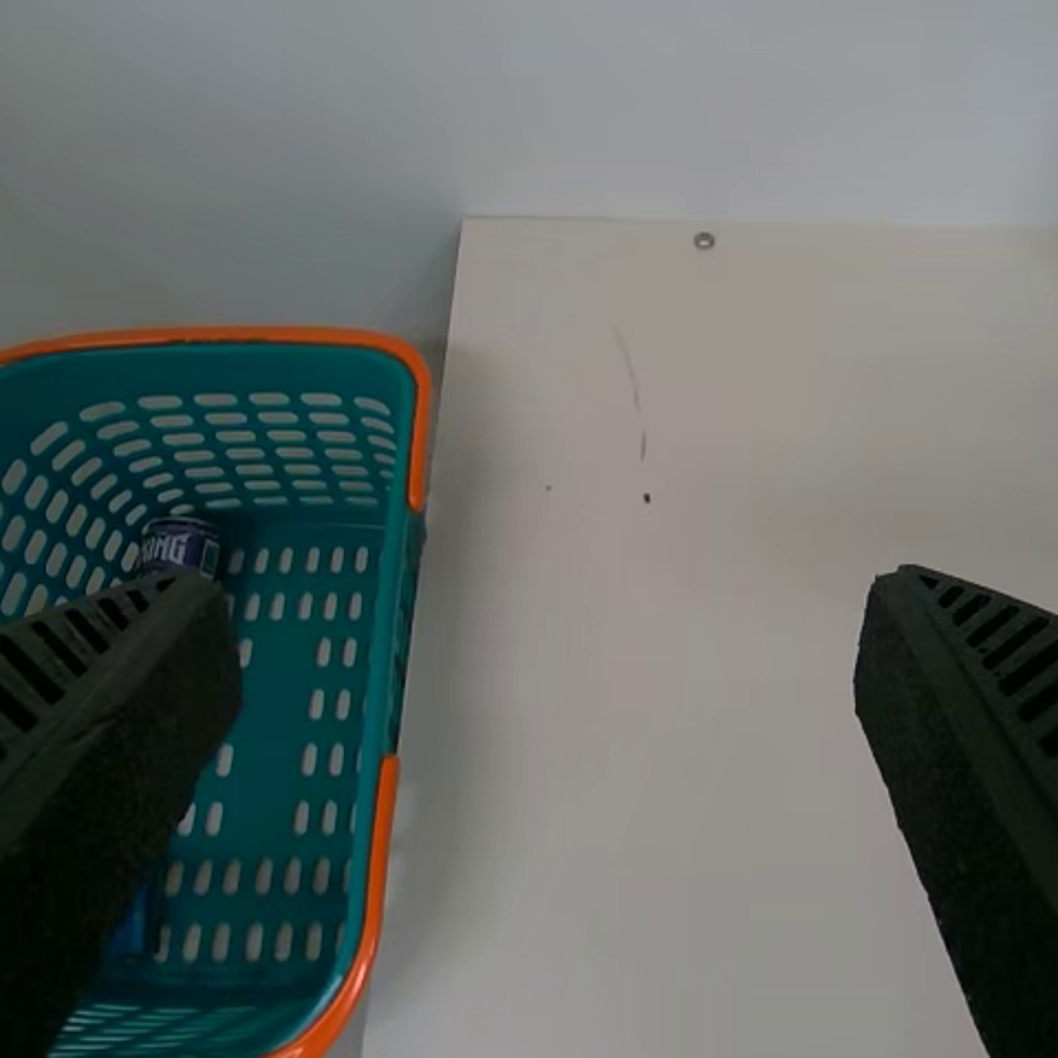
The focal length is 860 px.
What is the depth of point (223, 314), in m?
0.68
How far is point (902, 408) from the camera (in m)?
0.53
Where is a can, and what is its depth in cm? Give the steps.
Location: (175, 541)
Edge pixels: (143, 544), (220, 549)
Size in pixels = √((220 - 143)² + (549 - 544)²) = 77 px
Physical size ≈ 4.9 cm
Depth = focal length × physical size / size in pixels = 860 × 4.9 / 77 = 54.7 cm
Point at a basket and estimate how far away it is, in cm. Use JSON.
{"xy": [283, 435], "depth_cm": 56.5}
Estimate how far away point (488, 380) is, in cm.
53.9
